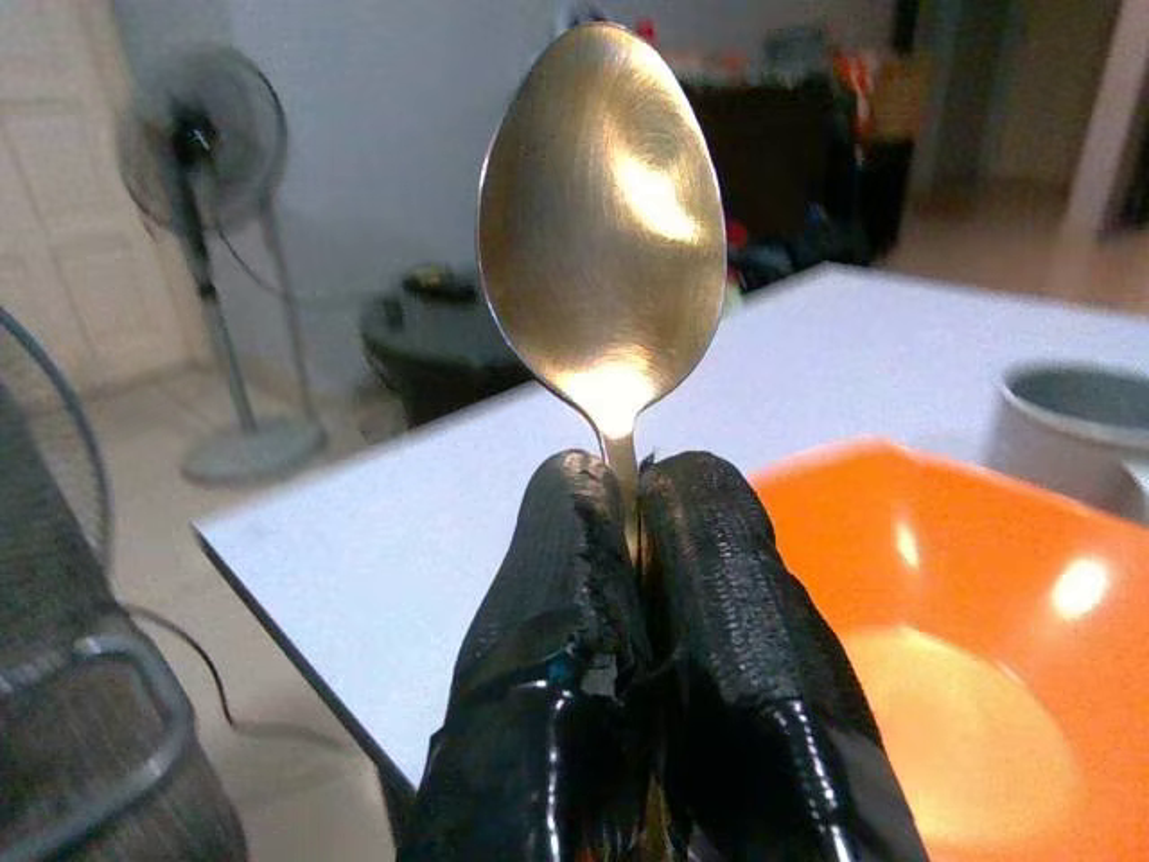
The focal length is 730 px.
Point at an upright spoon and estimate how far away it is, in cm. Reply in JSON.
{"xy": [605, 198], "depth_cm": 11.2}
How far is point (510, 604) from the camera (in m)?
0.07
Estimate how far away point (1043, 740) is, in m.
0.24
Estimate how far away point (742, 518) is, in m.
0.08
